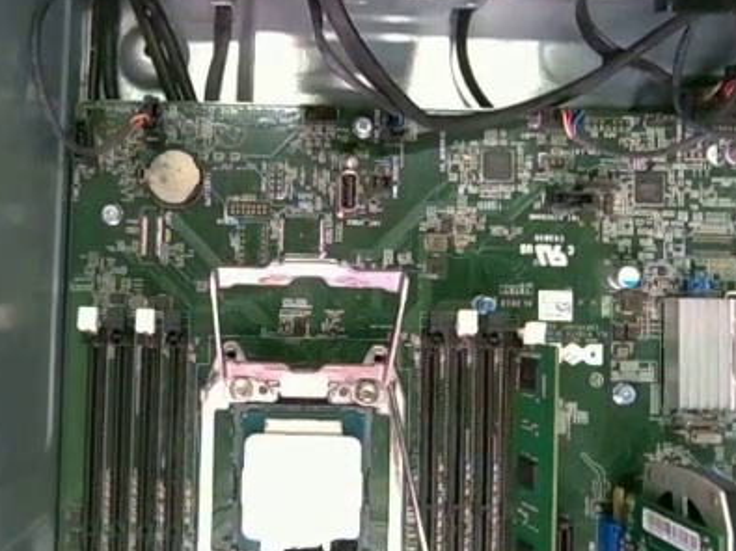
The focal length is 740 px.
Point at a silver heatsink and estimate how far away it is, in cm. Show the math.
Pixel: (729, 362)
Edges: (730, 298), (730, 410)
Apparent size = 410 − 298 = 112 px
Physical size ≈ 4.1 cm
Distance from the camera = focal length × physical size ÷ apparent size = 740 × 4.1 ÷ 112 = 27.1 cm
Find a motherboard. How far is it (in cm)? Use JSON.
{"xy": [531, 365], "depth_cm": 25.9}
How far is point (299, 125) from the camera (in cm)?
28.3
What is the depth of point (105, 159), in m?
0.283
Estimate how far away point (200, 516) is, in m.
0.273
